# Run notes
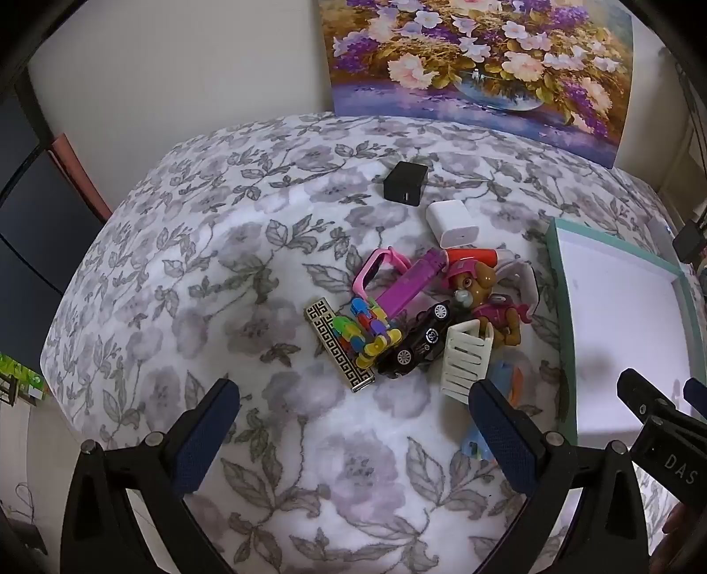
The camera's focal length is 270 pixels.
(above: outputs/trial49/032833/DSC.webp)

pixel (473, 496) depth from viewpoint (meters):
0.145
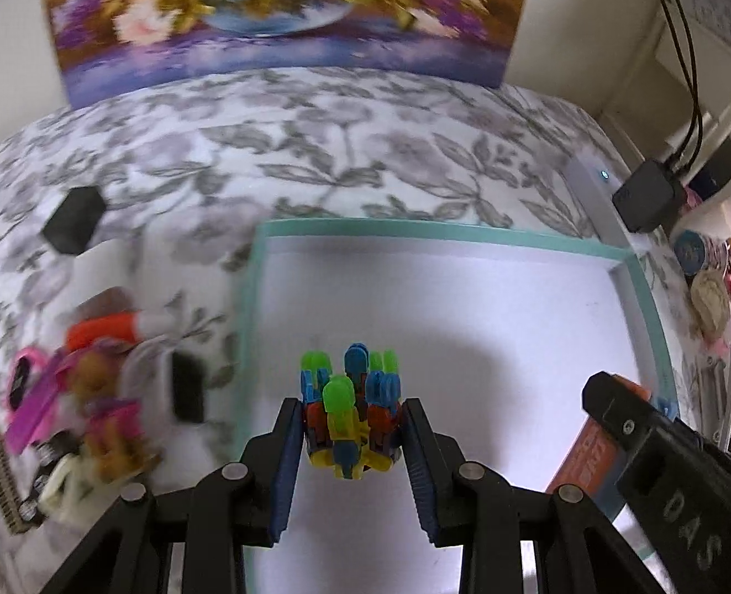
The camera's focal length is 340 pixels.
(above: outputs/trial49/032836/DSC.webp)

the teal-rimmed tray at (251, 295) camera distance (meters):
0.165
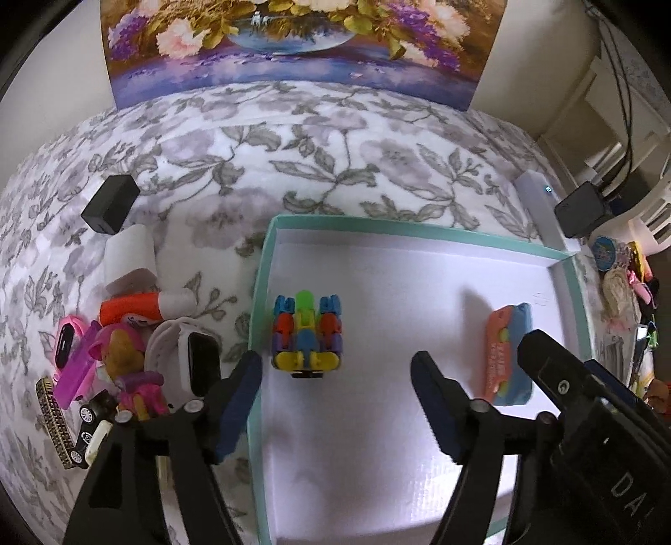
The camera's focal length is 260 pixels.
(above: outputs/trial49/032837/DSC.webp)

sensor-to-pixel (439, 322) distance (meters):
0.170
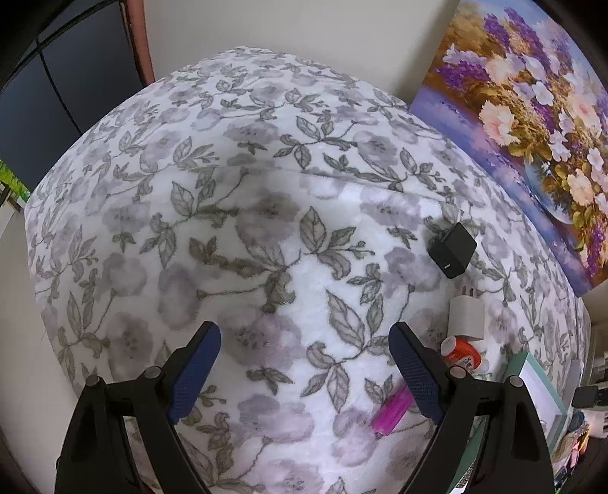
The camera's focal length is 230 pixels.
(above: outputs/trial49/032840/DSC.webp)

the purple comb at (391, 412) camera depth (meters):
0.164
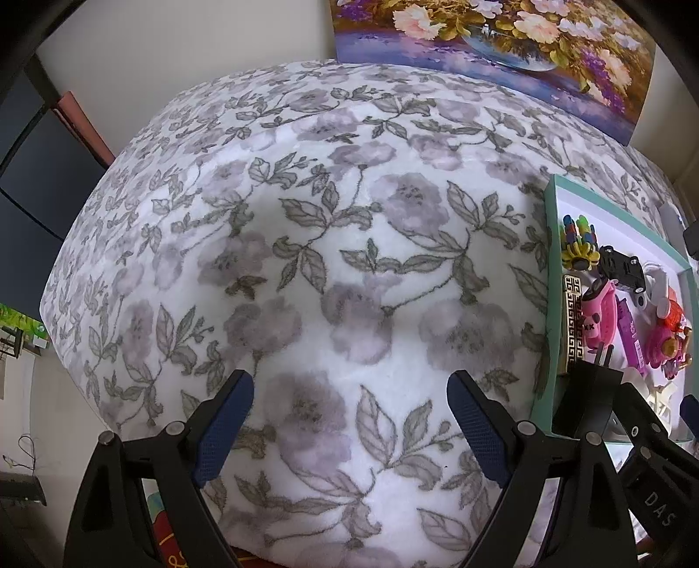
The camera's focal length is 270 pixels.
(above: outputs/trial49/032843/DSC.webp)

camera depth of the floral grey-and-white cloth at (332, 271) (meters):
0.205
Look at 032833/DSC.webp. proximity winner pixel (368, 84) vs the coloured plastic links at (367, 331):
coloured plastic links at (367, 331)
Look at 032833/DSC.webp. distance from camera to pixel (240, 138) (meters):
0.458
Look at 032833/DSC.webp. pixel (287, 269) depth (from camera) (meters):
0.264
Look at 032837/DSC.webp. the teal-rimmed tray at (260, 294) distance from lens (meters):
0.137
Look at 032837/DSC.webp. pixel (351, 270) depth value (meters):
0.175
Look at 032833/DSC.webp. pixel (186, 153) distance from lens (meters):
0.491
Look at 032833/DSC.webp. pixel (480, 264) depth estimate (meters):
0.190
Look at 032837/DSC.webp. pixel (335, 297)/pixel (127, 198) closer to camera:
pixel (335, 297)
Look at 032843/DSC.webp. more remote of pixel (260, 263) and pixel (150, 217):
pixel (150, 217)
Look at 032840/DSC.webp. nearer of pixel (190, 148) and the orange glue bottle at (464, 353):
orange glue bottle at (464, 353)
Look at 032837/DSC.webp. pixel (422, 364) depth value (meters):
0.097
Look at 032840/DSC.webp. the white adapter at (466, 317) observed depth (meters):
0.183
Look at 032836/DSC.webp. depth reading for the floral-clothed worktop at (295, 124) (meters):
0.261
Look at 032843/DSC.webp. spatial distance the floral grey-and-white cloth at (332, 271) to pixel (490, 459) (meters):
0.167
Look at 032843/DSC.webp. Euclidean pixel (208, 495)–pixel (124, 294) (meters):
0.235
